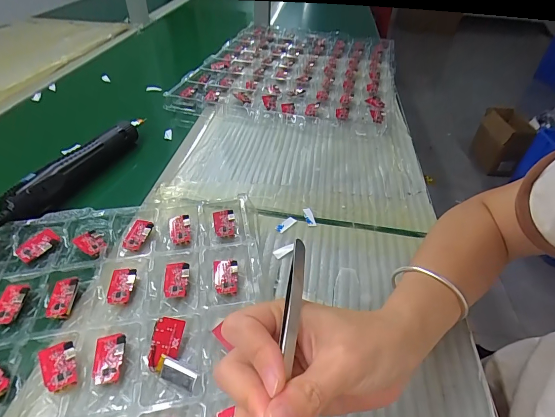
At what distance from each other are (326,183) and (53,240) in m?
0.305

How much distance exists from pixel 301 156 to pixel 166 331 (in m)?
0.300

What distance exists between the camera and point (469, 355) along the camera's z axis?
10.67 inches

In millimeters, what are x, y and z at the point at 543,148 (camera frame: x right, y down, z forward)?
(1157, -258, 1480)

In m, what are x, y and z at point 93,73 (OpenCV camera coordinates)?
(-0.356, -0.261, 0.659)

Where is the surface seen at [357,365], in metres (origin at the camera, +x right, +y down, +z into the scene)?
(0.038, 0.075, 0.163)

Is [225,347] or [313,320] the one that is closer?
[313,320]

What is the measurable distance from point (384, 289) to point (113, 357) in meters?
0.230

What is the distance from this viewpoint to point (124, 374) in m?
0.250

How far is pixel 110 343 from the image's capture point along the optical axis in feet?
0.845

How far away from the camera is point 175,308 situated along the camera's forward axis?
0.293 m

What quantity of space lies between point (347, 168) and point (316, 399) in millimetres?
353

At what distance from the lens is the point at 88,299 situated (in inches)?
11.70

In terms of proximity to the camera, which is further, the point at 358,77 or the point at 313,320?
the point at 358,77

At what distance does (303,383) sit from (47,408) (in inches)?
7.59

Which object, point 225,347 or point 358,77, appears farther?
point 358,77

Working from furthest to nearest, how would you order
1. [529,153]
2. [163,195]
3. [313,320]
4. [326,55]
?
1. [529,153]
2. [326,55]
3. [163,195]
4. [313,320]

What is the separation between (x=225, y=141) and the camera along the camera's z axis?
0.507m

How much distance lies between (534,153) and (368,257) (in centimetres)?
160.8

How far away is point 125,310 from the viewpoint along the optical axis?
0.291m

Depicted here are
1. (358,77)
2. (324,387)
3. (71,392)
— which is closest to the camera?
(324,387)

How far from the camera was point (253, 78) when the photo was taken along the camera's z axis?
25.66 inches

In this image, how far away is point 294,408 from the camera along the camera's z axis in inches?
5.55
